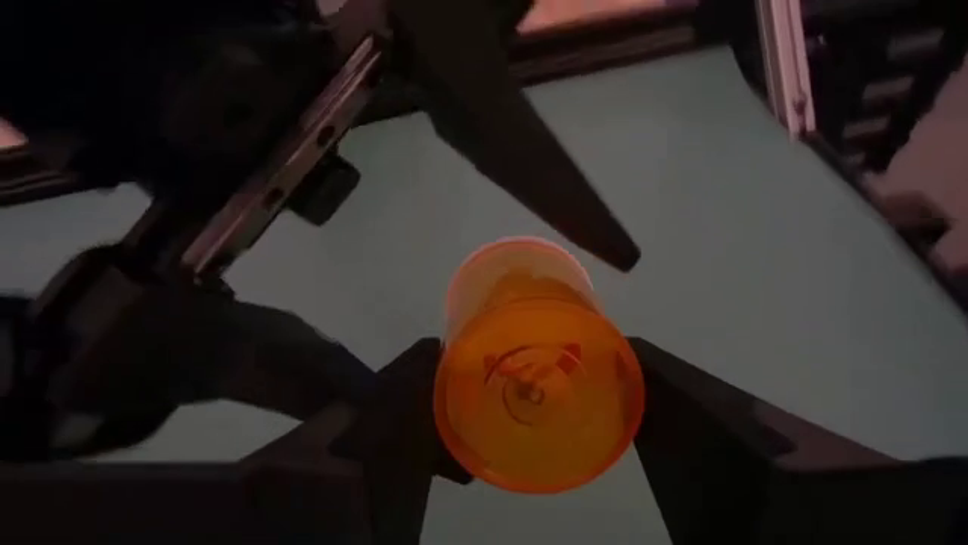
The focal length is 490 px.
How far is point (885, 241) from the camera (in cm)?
26.7
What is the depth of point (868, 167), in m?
0.302
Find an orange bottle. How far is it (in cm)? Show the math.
Pixel: (539, 388)
Edge pixels: (445, 353), (642, 380)
Size in the image = √((642 - 445)² + (380 - 353)²) = 199 px
Real size ≈ 3.5 cm
Depth = focal length × real size / size in the image = 490 × 3.5 / 199 = 8.6 cm
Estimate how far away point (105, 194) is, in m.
0.396
